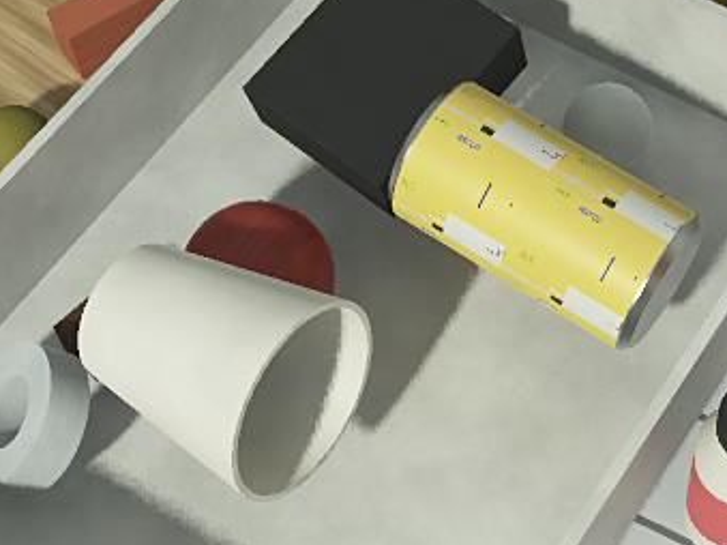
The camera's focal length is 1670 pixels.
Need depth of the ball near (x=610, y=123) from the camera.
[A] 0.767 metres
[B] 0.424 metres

[A]

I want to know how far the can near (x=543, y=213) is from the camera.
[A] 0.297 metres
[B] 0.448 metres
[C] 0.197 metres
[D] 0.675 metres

[D]

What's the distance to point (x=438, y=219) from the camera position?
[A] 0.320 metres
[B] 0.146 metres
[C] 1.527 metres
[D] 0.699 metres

[D]

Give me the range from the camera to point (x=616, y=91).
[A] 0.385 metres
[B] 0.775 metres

[B]

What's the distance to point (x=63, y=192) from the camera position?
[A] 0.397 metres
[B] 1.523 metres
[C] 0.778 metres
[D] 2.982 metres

[C]

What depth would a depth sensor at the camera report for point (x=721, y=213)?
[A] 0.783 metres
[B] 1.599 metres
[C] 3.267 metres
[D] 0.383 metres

[A]

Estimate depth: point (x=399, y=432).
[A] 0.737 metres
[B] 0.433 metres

[A]

